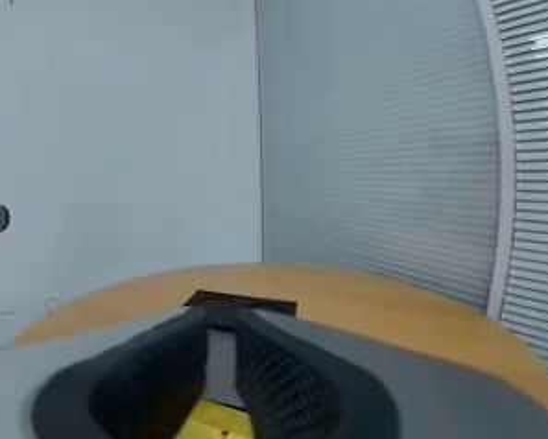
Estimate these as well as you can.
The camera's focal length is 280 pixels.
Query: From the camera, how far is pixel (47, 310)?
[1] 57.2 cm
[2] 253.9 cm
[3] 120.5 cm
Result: 3
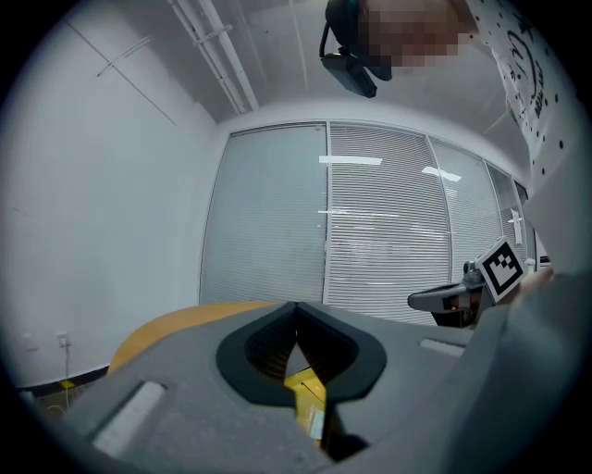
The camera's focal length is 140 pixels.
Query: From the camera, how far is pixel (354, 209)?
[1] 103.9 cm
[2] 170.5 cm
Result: 1
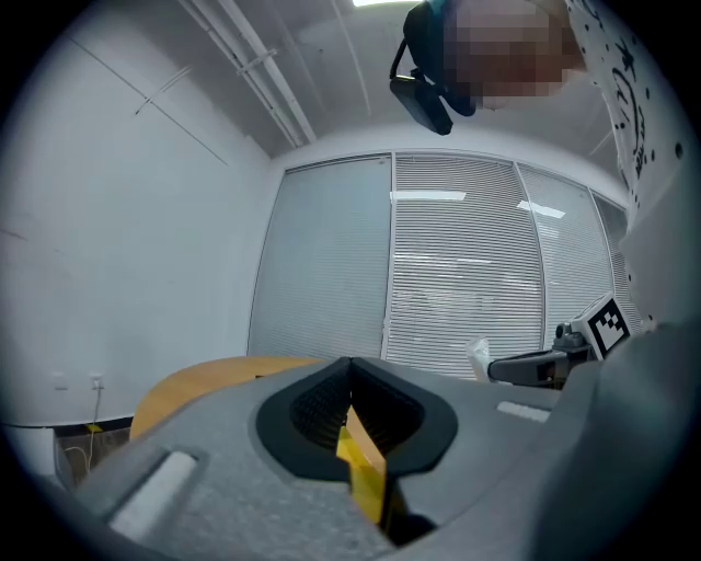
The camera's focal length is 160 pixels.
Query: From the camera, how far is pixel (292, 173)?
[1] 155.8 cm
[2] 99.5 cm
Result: 1
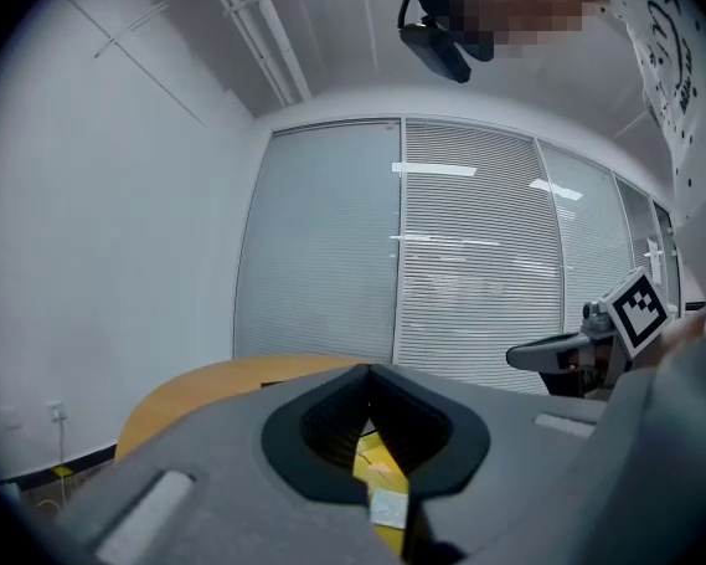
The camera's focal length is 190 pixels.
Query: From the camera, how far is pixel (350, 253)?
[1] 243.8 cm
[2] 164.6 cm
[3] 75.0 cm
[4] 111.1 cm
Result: 4
